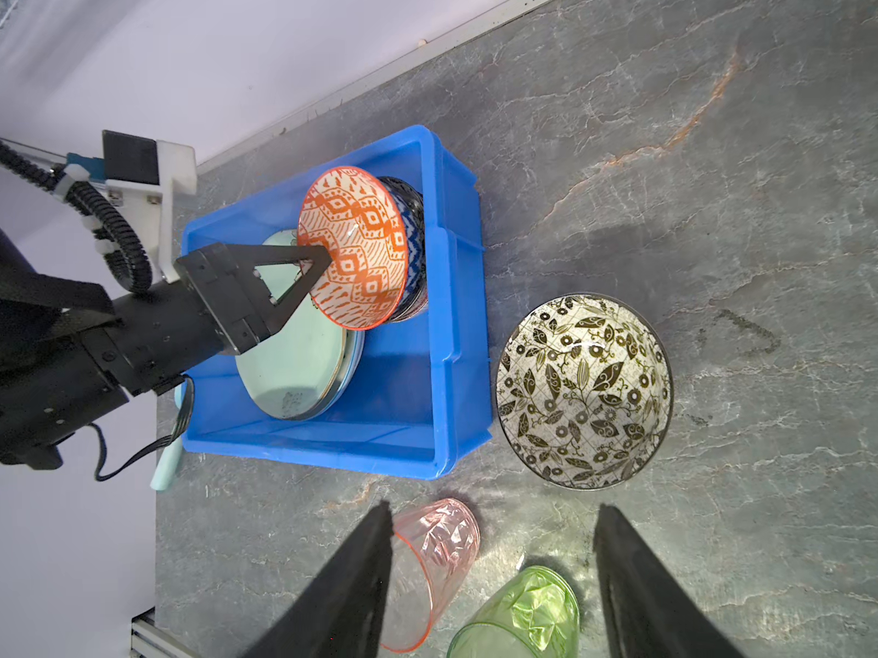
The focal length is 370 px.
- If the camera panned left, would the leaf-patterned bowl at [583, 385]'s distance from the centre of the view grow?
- Yes.
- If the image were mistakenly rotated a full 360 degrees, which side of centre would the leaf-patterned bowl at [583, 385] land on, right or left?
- Right.
